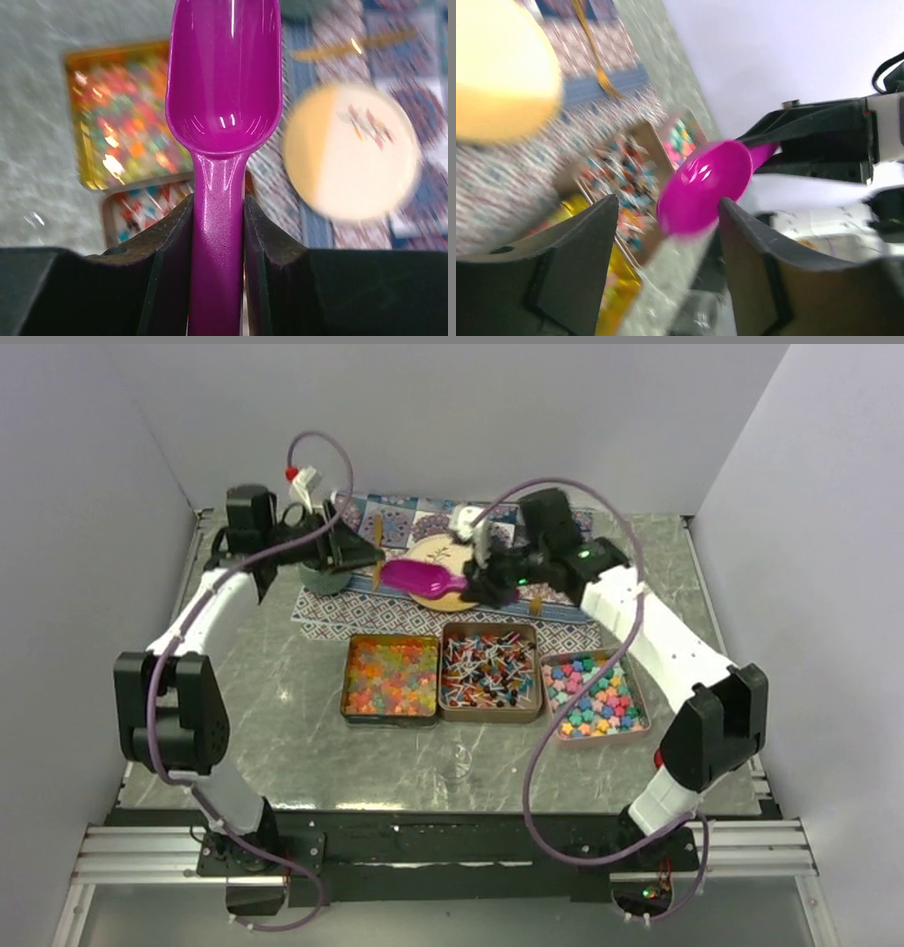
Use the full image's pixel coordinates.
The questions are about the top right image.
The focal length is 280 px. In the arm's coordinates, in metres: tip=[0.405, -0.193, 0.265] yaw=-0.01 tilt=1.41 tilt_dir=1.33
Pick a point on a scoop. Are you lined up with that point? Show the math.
Scoop: pixel (704, 185)
Where the gripper would land if lowered vertically: (480, 240)
Offset right in the image: about 0.084 m
Offset up in the image: about 0.041 m
Image right, in the arm's axes = (cos(yaw), sin(yaw)) = (cos(-0.01), sin(-0.01)) = (1.000, -0.010)
Image up, in the arm's axes = (-sin(yaw), cos(yaw)) = (0.010, 1.000)
Move = offset right * image right + offset up * image up = 0.084 * (1.000, -0.010) + 0.041 * (0.010, 1.000) = (0.084, 0.040) m
New position = tip + move = (0.405, -0.193) + (0.084, 0.040) = (0.489, -0.153) m
Length of the move = sqrt(0.084^2 + 0.040^2) = 0.093 m
Lined up (within 0.02 m)? 0.093 >= 0.02, so no
